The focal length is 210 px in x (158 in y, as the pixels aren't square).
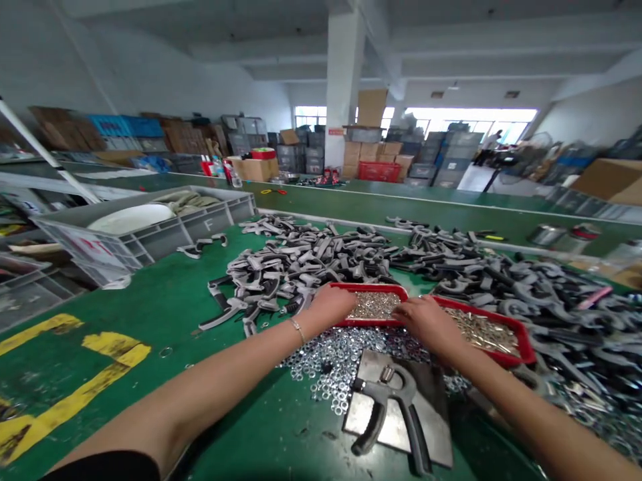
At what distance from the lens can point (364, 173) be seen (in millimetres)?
3770

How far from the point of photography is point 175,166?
2236 mm

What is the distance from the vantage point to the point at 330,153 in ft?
14.260

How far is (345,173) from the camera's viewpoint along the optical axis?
4374 mm

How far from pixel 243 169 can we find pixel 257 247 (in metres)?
1.357

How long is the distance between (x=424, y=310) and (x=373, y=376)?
186mm

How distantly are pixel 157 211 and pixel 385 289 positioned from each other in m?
0.938

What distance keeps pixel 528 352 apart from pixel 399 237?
631 mm

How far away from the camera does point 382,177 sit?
145.26 inches

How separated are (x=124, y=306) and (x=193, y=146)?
7.825 metres

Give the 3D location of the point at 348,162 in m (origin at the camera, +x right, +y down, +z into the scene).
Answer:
(0.545, -1.973, 4.052)

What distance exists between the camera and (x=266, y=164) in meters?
1.785

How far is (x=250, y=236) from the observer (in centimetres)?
88.0

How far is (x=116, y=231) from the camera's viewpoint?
34.72 inches

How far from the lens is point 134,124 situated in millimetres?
2318

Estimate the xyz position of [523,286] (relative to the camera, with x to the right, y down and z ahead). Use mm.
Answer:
(465, 141, 439)

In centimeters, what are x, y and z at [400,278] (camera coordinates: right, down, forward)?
(25.6, 16.2, 64.0)

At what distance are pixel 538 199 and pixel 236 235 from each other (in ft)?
7.891
